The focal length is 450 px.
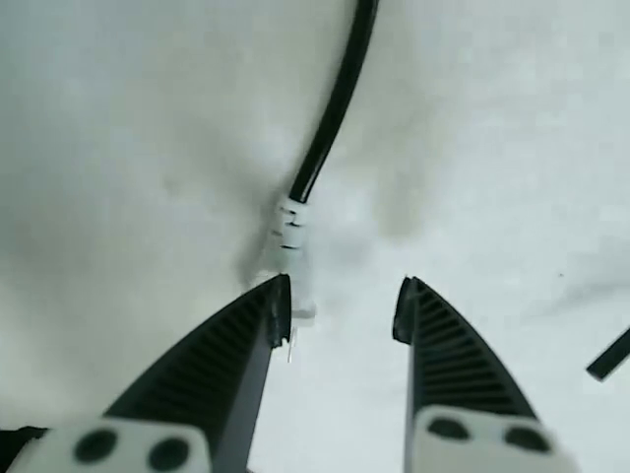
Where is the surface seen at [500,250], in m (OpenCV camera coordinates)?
(0.057, 0.006, 0.135)

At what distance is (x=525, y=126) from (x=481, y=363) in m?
0.063

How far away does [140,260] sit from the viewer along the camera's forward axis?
14.3cm

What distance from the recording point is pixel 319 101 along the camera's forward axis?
0.383 feet

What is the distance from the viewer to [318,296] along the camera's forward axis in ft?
0.480

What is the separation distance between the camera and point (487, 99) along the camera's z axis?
0.375 feet

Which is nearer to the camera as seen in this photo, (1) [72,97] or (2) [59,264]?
(1) [72,97]

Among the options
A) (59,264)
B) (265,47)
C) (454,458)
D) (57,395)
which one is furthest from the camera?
(57,395)

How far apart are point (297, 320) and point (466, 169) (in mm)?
71

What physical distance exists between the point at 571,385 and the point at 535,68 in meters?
0.114

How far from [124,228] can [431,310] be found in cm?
9.3

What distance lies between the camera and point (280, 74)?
0.374 feet

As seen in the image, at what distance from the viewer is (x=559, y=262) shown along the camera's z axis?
136 millimetres

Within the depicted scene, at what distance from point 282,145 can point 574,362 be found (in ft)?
0.407

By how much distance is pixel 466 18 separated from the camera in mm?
106

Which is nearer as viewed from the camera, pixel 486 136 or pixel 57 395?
pixel 486 136

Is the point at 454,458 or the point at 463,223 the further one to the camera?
the point at 463,223

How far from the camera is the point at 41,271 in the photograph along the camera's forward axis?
14.6 centimetres

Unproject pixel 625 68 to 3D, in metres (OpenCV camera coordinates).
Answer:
(0.077, -0.040, 0.109)

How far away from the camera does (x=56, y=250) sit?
14.3cm

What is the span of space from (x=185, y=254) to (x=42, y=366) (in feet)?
0.256

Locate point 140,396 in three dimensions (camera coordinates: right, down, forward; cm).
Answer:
(-3.2, 3.2, 8.5)

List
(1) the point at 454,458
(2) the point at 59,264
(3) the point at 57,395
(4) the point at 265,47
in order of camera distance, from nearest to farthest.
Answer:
1. (1) the point at 454,458
2. (4) the point at 265,47
3. (2) the point at 59,264
4. (3) the point at 57,395
